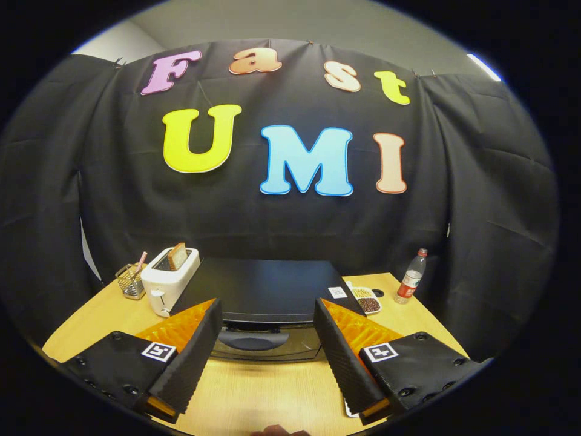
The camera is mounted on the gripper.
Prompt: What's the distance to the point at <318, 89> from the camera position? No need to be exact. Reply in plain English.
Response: 635 mm, roughly.

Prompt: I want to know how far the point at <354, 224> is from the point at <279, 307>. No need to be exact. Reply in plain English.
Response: roughly 566 mm

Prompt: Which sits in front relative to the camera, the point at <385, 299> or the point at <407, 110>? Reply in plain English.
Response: That's the point at <385, 299>.

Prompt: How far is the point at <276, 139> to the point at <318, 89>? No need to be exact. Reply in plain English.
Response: It's about 342 mm.

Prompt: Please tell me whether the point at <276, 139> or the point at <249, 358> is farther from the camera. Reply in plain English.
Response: The point at <276, 139> is more distant.

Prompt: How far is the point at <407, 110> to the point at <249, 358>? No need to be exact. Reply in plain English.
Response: About 1253 mm.

